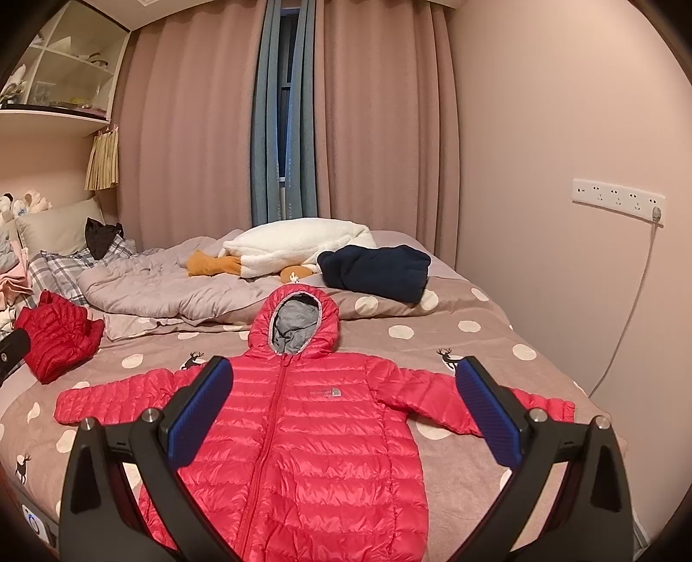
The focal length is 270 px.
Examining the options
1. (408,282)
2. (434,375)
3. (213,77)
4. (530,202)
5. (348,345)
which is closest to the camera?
(434,375)

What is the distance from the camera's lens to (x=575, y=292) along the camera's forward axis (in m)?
0.695

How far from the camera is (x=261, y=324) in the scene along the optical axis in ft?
1.943

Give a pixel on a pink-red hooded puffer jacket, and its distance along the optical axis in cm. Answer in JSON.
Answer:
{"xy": [320, 437], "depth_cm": 32.4}

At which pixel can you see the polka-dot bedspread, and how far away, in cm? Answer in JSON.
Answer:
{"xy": [472, 342], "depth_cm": 58.4}

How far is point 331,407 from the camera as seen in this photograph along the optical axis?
385mm

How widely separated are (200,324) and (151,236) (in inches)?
43.00

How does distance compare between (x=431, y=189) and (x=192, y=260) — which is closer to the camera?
(x=192, y=260)

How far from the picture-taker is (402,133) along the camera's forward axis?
128.0 centimetres

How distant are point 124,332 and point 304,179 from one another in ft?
3.601

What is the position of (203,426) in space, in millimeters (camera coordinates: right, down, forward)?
(-51, 50, 75)

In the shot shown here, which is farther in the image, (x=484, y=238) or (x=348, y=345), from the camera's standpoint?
(x=484, y=238)

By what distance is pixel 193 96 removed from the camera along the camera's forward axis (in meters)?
1.056

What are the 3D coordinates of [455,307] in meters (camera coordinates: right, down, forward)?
(0.319, 0.064, 0.738)

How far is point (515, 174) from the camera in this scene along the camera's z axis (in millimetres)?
947

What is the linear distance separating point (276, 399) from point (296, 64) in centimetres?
154.6

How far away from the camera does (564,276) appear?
2.457 ft

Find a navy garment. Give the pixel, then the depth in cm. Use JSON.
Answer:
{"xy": [376, 270], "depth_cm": 74.0}

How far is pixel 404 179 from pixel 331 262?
88.9 cm

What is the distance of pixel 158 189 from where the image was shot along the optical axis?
121.3 cm
